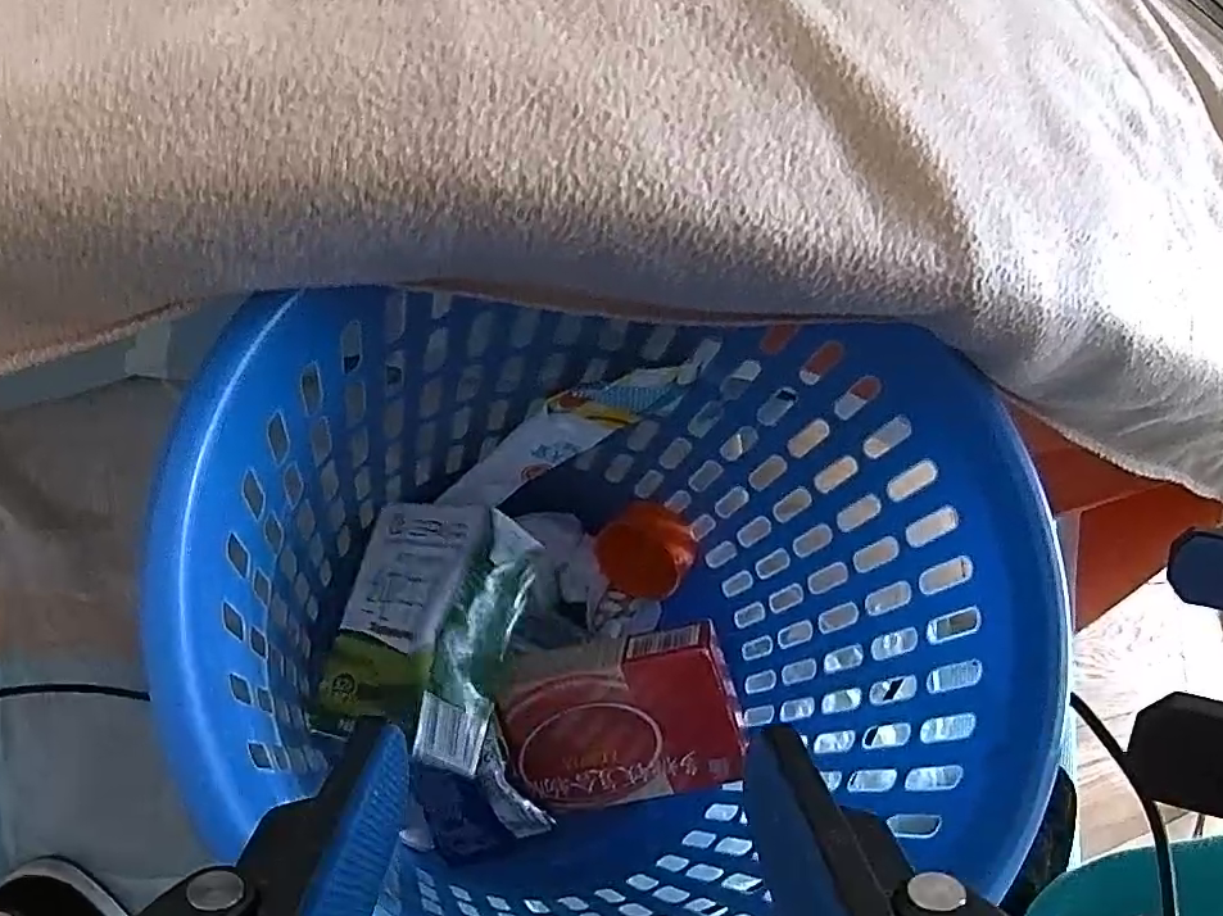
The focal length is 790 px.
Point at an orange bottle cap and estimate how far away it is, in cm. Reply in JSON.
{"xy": [646, 549], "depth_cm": 39.4}
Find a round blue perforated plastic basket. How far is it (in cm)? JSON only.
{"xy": [937, 754], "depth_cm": 23.3}
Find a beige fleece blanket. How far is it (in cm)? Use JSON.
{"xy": [436, 87], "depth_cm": 12.8}
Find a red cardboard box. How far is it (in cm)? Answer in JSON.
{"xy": [625, 730], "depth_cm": 33.6}
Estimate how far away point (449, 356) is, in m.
0.278
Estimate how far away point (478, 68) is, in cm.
13.0
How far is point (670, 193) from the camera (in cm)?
14.2
